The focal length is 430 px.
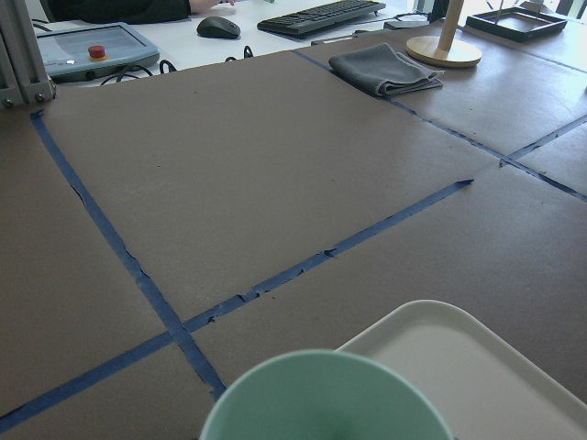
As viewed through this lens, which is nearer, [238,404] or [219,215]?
[238,404]

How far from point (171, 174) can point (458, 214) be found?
10.64 inches

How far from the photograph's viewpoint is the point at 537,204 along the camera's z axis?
16.25 inches

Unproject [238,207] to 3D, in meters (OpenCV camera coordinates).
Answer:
(-0.048, -0.013, 0.376)

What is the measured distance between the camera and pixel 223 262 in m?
0.321

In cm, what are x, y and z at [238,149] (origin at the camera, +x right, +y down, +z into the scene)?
(-5.9, -7.7, 45.3)

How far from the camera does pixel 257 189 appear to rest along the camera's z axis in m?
0.399

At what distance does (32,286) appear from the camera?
0.291 meters

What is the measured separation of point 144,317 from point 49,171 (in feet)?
0.678

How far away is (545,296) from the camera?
12.54 inches

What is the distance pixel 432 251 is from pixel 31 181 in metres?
0.356

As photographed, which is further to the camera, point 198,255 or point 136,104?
point 136,104

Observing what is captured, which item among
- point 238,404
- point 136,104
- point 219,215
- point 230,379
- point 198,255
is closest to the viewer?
point 238,404

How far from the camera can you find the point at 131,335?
26.7 centimetres

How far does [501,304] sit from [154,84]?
1.602ft

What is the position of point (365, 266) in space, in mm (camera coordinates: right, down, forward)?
(55, 34, 330)

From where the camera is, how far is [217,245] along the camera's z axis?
336 millimetres

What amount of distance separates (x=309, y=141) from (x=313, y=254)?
0.182m

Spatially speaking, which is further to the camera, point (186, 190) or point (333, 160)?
point (333, 160)

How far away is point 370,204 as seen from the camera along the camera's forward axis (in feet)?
1.287

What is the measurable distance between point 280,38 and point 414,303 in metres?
0.976

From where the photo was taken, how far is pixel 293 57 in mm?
693

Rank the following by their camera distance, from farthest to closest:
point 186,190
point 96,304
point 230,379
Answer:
1. point 186,190
2. point 96,304
3. point 230,379
